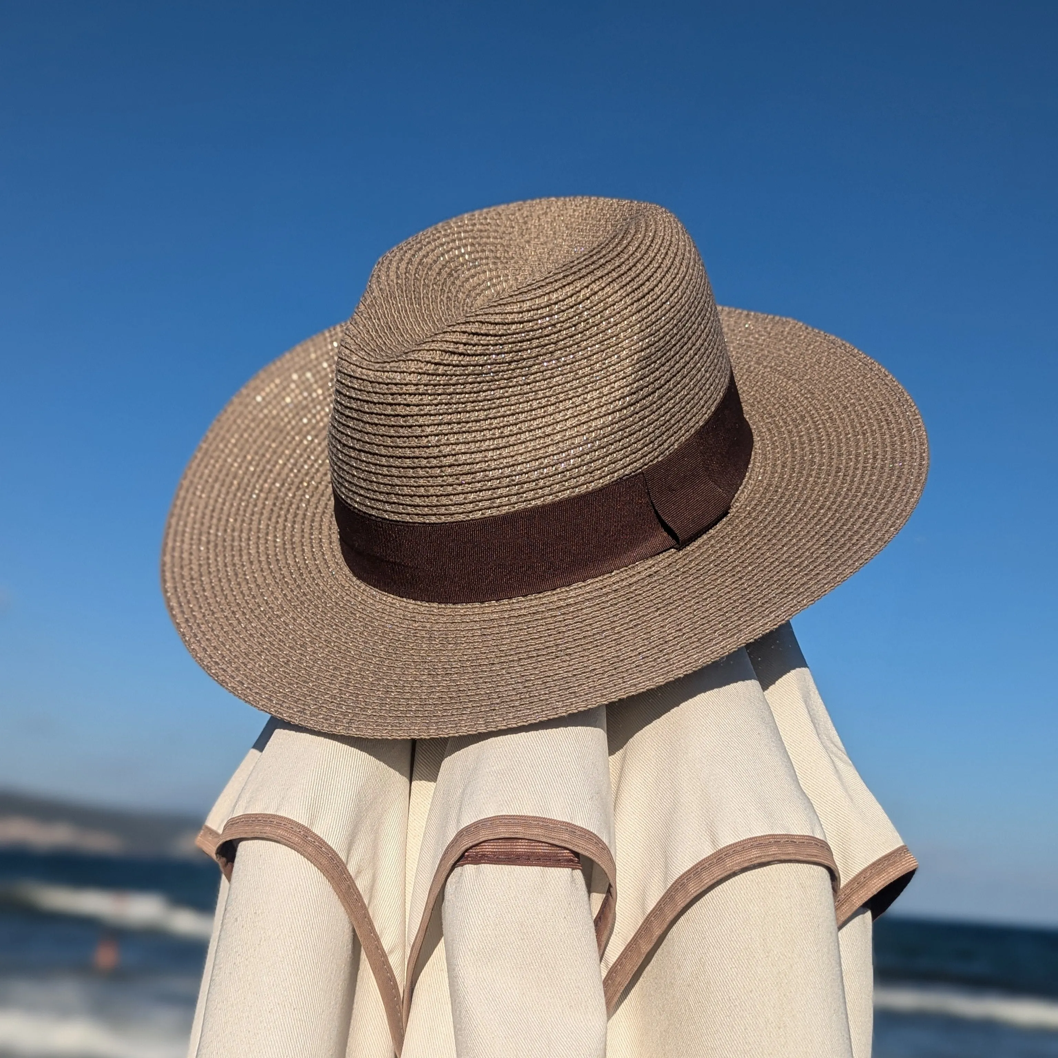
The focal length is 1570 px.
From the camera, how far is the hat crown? approximately 65.6 centimetres
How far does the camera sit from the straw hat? approximately 66.3 centimetres
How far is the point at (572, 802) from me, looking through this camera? approximately 58.3 centimetres
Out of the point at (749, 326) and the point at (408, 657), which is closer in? the point at (408, 657)
